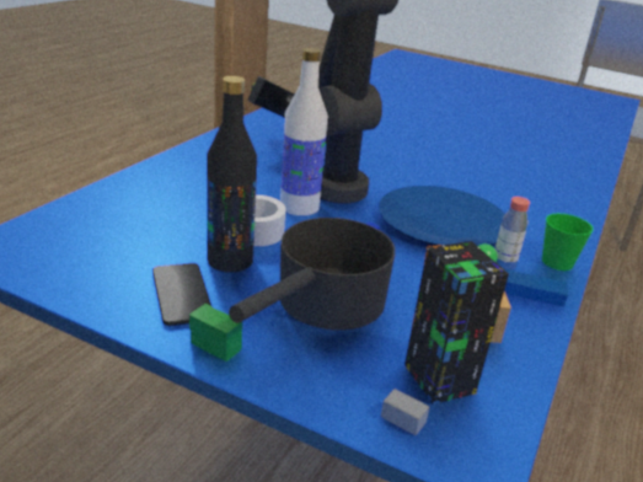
* **camera range to the point at (263, 413):** 79 centimetres
* **the block near (536, 288) camera distance:** 103 centimetres
* **camera range to the point at (410, 53):** 248 centimetres
* **distance from camera to the bottle near (512, 234):** 109 centimetres
* **lens-to-pot near (322, 289) distance:** 89 centimetres
* **the block near (536, 288) → the point at (566, 384) length:** 90 centimetres
* **range to the point at (175, 271):** 101 centimetres
* **the point at (196, 279) distance from lens:** 100 centimetres
